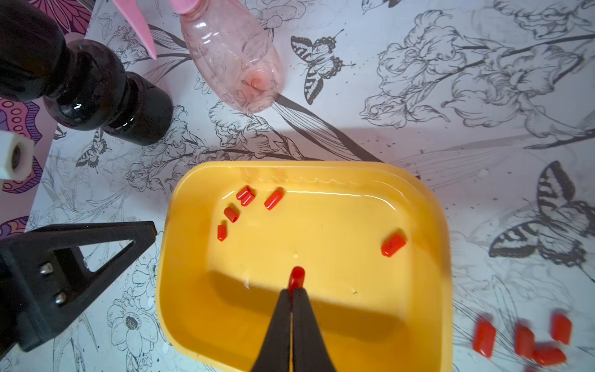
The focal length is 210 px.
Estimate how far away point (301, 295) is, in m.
0.09
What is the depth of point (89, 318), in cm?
31.8
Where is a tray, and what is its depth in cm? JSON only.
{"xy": [322, 225], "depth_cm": 22.6}
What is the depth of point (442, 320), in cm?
13.1
